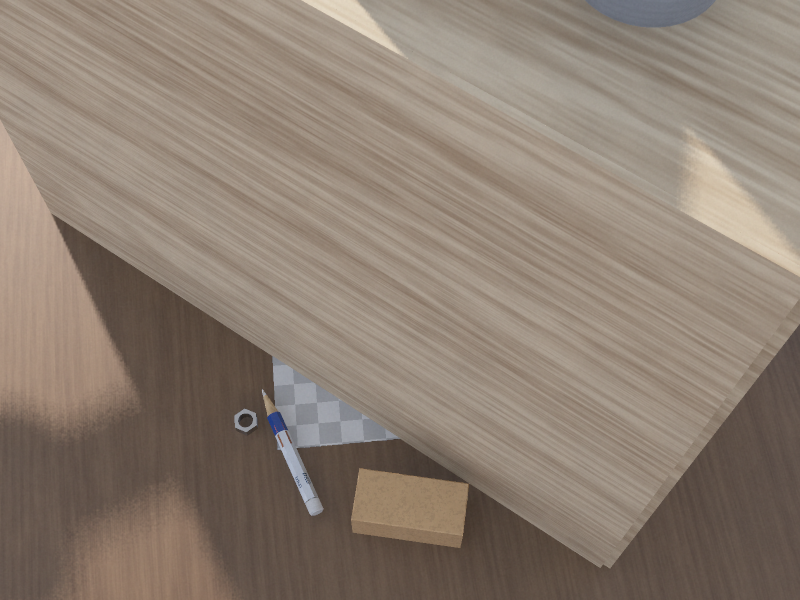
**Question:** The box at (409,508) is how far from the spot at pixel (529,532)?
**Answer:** 9.4 cm

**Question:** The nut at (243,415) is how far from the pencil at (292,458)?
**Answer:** 5.2 cm

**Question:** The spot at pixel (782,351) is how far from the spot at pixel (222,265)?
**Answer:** 43.2 cm

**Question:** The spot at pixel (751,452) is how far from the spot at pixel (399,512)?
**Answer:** 26.8 cm

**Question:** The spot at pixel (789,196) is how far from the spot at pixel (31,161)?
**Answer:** 60.6 cm

